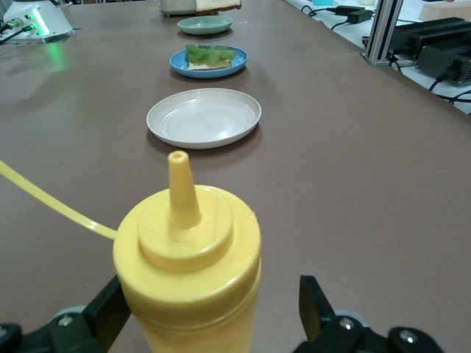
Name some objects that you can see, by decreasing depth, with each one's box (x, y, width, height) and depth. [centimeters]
black power adapter: [347, 9, 26, 15]; 109.7 cm
green plate: [177, 15, 56, 20]; 103.7 cm
blue plate: [170, 47, 78, 32]; 72.9 cm
green lettuce: [185, 45, 51, 20]; 70.7 cm
bread slice: [188, 60, 44, 11]; 68.6 cm
white plate: [146, 88, 115, 61]; 51.8 cm

